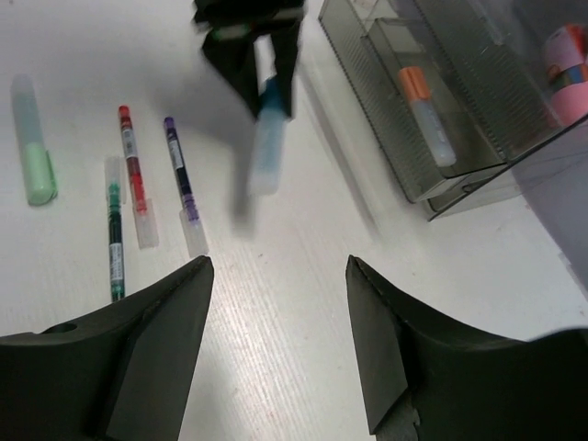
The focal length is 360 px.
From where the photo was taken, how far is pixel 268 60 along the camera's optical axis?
16.75 inches

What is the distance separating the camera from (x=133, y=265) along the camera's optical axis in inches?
11.35

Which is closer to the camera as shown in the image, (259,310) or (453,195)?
(259,310)

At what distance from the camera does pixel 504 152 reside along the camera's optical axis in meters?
0.313

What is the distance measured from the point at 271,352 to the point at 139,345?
0.746ft

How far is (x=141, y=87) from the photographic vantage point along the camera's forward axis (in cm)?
35.9

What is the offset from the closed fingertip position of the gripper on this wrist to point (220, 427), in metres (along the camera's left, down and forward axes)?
(0.047, 0.131, 0.111)

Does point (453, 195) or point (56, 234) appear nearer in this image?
point (56, 234)

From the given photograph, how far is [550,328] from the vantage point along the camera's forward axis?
39.4cm

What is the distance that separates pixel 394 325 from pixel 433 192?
258mm

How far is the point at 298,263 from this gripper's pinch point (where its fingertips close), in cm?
18.5

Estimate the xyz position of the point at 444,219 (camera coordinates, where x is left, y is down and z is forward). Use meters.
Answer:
(-0.172, -0.008, 0.411)

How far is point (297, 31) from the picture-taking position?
0.254 m

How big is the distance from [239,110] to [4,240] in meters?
0.239

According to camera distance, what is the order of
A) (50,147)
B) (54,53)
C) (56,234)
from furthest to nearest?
(54,53), (50,147), (56,234)

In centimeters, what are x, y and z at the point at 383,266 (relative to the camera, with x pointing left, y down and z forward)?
(-8.9, 4.1, 35.9)

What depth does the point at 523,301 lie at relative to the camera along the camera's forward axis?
397 mm

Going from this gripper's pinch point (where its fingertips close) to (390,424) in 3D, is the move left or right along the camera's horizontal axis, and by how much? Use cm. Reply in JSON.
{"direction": "right", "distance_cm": 2.9}

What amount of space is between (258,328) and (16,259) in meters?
0.190

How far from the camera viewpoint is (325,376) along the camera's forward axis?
29.9 cm

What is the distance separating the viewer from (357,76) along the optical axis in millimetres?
353

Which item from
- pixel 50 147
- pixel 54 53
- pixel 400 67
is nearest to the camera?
pixel 50 147

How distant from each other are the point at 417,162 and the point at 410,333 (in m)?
0.258

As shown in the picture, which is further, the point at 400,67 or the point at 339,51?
the point at 400,67

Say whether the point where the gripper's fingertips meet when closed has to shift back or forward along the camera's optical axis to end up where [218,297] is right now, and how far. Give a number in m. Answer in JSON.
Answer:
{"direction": "forward", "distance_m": 0.149}

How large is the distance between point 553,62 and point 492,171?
0.465 feet

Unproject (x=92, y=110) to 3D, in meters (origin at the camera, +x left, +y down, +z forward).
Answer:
(0.188, -0.108, 0.332)
